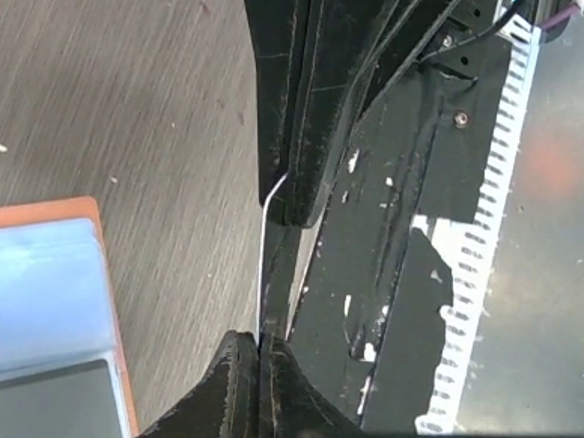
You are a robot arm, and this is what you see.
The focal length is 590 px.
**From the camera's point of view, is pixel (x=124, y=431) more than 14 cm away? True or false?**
true

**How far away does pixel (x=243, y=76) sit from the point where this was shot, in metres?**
0.380 m

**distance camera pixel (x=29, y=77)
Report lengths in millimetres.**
334 mm

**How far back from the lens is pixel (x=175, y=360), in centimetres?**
33.3 cm

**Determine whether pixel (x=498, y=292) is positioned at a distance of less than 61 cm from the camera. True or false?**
true

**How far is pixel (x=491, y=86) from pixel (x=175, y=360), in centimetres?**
29.9 cm

